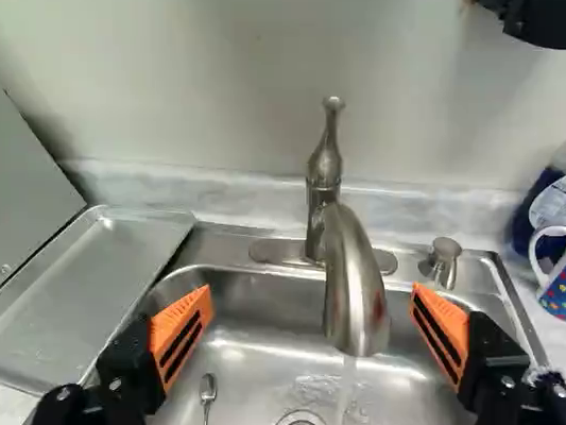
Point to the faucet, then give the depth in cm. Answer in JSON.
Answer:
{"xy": [356, 286], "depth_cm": 17.2}

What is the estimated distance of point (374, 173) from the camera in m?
0.43

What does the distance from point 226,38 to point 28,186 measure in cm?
39.7

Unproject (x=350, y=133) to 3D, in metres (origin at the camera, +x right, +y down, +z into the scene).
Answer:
(0.106, -0.122, 0.397)

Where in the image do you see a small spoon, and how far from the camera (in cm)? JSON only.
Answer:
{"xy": [207, 393], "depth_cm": 46.3}

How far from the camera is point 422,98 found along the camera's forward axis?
341 millimetres

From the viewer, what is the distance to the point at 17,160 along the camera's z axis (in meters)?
0.43

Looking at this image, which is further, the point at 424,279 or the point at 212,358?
the point at 212,358

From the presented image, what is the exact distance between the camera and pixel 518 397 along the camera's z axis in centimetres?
8.3

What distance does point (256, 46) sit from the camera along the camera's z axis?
0.35 metres

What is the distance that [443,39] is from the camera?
29.7 centimetres

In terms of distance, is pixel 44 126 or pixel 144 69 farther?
pixel 44 126

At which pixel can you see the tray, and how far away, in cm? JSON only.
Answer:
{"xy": [65, 298], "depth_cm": 42.0}

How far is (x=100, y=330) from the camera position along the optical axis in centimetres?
37.0

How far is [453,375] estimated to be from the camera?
113 mm

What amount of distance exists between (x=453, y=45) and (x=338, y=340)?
35.8 cm

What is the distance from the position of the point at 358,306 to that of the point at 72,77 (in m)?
0.55

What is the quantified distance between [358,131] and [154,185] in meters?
0.40

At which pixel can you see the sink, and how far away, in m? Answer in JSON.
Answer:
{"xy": [262, 308], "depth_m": 0.477}

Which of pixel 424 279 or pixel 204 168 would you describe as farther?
pixel 204 168

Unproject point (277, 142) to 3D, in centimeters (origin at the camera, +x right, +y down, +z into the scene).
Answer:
(-0.8, -11.4, 43.7)
